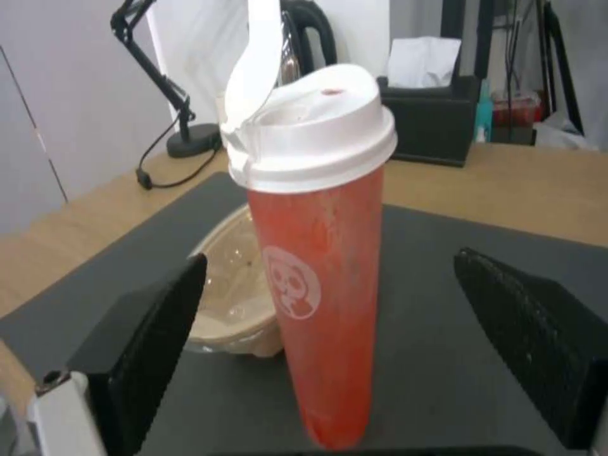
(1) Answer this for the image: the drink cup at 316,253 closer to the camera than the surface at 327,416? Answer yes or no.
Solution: yes
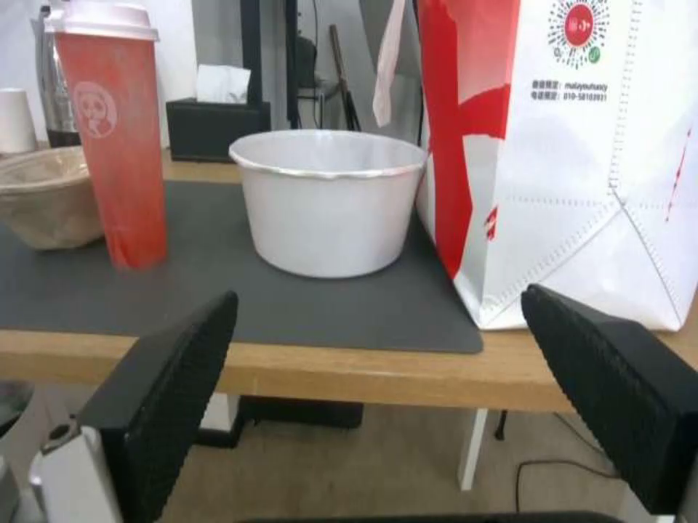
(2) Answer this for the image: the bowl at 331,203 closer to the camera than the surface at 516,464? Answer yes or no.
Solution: yes
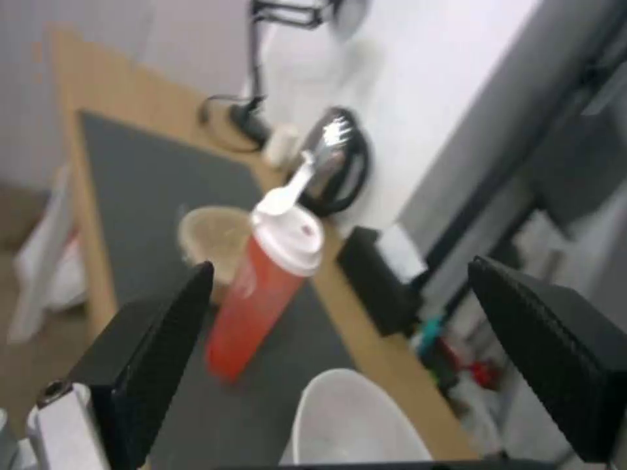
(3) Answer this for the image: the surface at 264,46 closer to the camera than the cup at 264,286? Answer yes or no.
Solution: no
